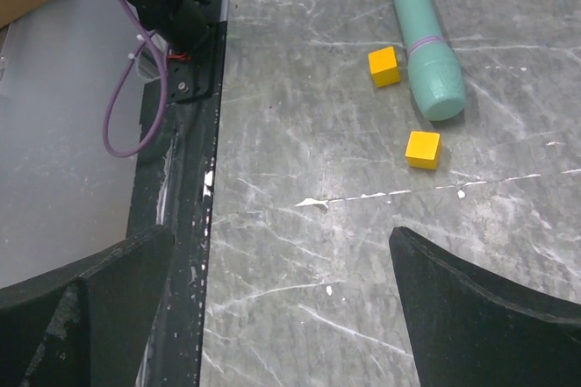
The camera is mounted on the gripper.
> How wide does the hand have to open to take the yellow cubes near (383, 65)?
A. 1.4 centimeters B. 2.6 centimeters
B
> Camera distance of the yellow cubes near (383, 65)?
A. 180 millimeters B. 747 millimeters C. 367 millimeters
C
